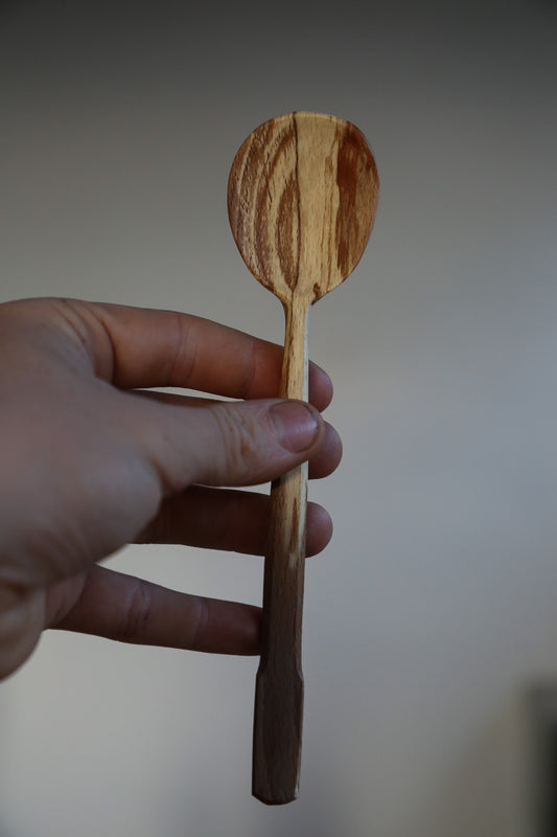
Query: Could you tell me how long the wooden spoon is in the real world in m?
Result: Roughly 0.204 m.
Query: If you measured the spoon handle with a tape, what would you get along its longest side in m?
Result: Roughly 0.132 m.
